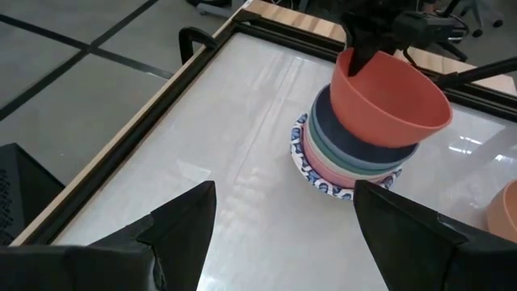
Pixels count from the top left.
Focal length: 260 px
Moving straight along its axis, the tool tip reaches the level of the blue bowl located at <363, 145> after 221 mm.
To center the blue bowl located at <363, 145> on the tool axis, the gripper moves 122 mm right and 56 mm down.
